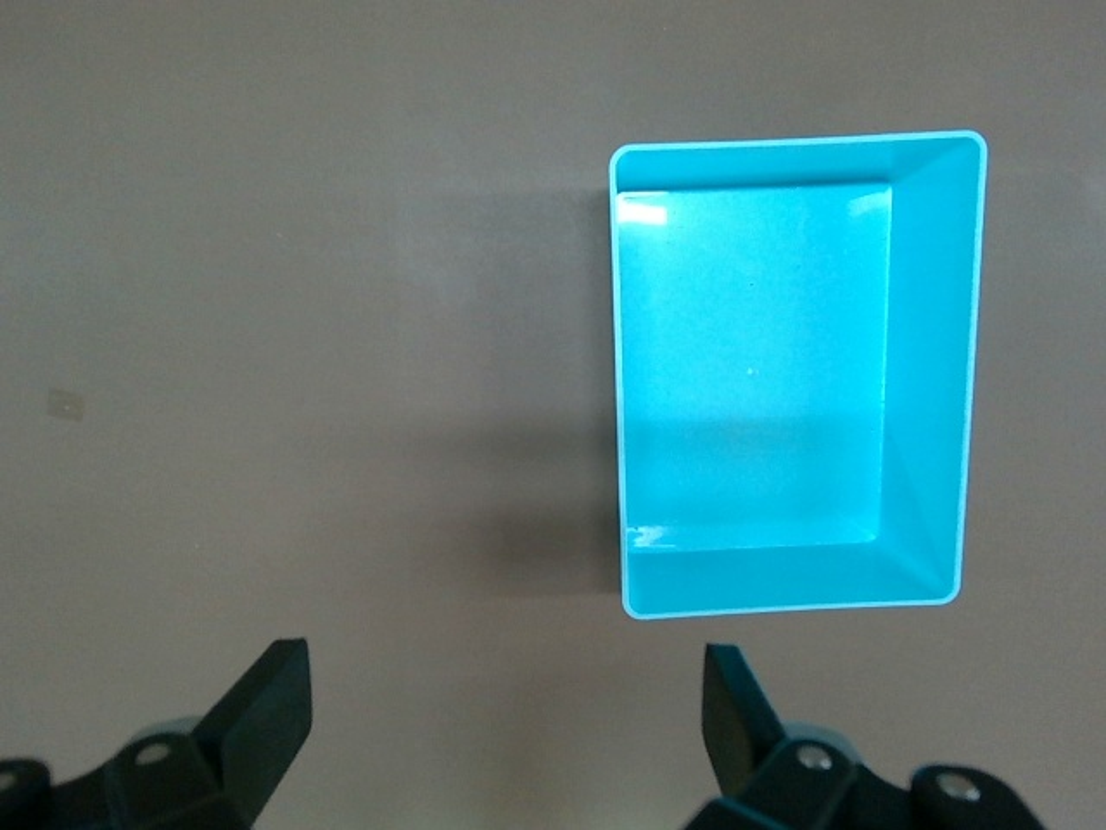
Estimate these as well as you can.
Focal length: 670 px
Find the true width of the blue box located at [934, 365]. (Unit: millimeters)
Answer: ~255 millimeters
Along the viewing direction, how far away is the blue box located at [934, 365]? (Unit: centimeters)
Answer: ~48.5 centimeters
